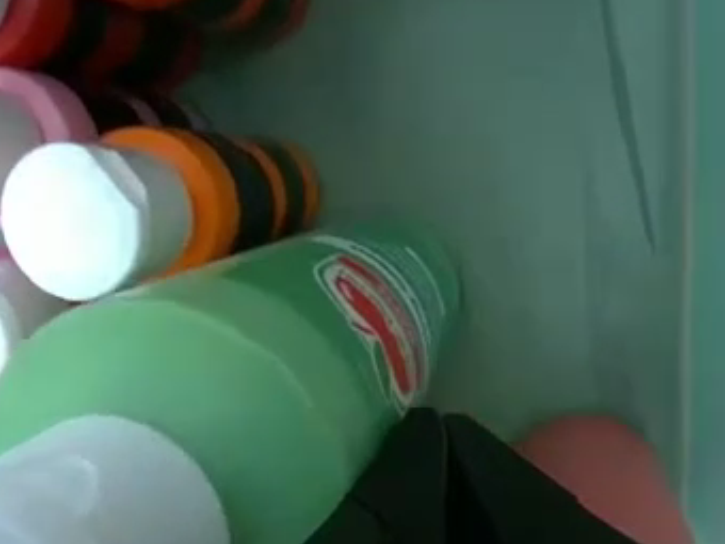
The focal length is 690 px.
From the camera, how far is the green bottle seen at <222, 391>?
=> The depth is 77 mm.
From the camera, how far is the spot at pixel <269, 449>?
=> The depth is 77 mm.
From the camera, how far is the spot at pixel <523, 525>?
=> The depth is 67 mm.
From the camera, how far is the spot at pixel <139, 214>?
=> The depth is 118 mm.
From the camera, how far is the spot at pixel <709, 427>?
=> The depth is 198 mm.
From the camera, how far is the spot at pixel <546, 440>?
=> The depth is 194 mm.
